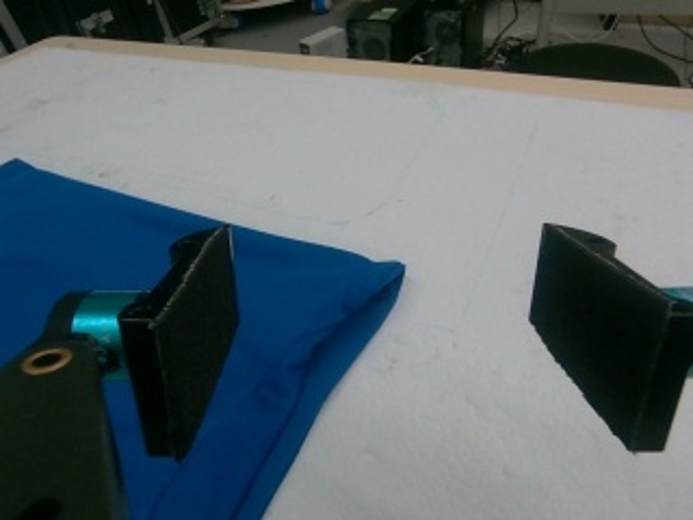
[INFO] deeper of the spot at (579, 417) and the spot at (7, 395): spot at (579, 417)
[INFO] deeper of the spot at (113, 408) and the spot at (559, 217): spot at (559, 217)
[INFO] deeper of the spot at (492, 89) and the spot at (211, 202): spot at (492, 89)
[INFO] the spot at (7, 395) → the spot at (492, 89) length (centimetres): 41.2
